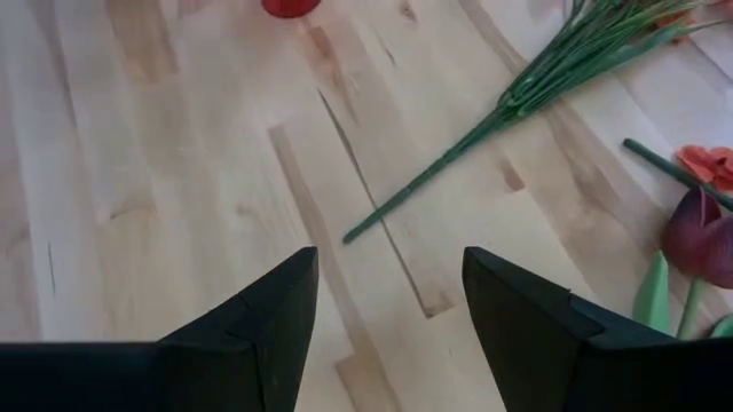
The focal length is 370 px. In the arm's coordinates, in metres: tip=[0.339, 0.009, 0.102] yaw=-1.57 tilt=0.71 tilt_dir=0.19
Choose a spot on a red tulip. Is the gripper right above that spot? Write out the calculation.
Red tulip: pixel (699, 230)
Where the gripper would land: (413, 295)
Error right in the image ≈ 0.141 m
Error up in the image ≈ 0.027 m
Image right, in the arm's axes = (cos(yaw), sin(yaw)) = (cos(-1.57), sin(-1.57)) = (0.001, -1.000)
Image up, in the arm's axes = (-sin(yaw), cos(yaw)) = (1.000, 0.001)
Move = error right · image right + error up · image up = 0.141 · (0.001, -1.000) + 0.027 · (1.000, 0.001) = (0.027, -0.141) m
Target = tip + move = (0.339, 0.009) + (0.027, -0.141) = (0.366, -0.132) m
Length of the move = √(0.027² + (-0.141)²) = 0.144 m
Lined up (within 0.02 m)? 0.144 ≥ 0.02, so no
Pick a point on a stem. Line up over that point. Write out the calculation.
Stem: pixel (699, 284)
Where the gripper would land: (413, 295)
Error right in the image ≈ 0.142 m
Error up in the image ≈ 0.003 m
Image right, in the arm's axes = (cos(yaw), sin(yaw)) = (cos(-1.57), sin(-1.57)) = (0.001, -1.000)
Image up, in the arm's axes = (-sin(yaw), cos(yaw)) = (1.000, 0.001)
Move = error right · image right + error up · image up = 0.142 · (0.001, -1.000) + 0.003 · (1.000, 0.001) = (0.003, -0.142) m
Target = tip + move = (0.339, 0.009) + (0.003, -0.142) = (0.342, -0.133) m
Length of the move = √(0.003² + (-0.142)²) = 0.142 m
Lined up before moving (within 0.02 m)? 0.142 ≥ 0.02, so no
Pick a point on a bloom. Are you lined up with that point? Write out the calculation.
Bloom: pixel (708, 164)
Where the gripper would land: (413, 295)
Error right in the image ≈ 0.166 m
Error up in the image ≈ 0.069 m
Image right, in the arm's axes = (cos(yaw), sin(yaw)) = (cos(-1.57), sin(-1.57)) = (0.001, -1.000)
Image up, in the arm's axes = (-sin(yaw), cos(yaw)) = (1.000, 0.001)
Move = error right · image right + error up · image up = 0.166 · (0.001, -1.000) + 0.069 · (1.000, 0.001) = (0.069, -0.166) m
Target = tip + move = (0.339, 0.009) + (0.069, -0.166) = (0.408, -0.157) m
Length of the move = √(0.069² + (-0.166)²) = 0.180 m
Lined up (within 0.02 m)? 0.180 ≥ 0.02, so no
